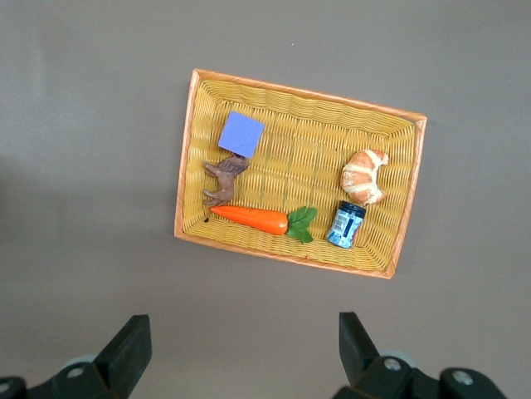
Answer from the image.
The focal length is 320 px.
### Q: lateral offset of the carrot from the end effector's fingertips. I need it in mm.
Maybe 27 millimeters to the right.

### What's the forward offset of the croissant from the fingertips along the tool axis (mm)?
Around 397 millimeters to go.

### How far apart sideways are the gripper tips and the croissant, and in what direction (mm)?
172 millimeters to the right, more or less.

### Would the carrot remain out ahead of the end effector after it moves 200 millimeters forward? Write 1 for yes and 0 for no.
1

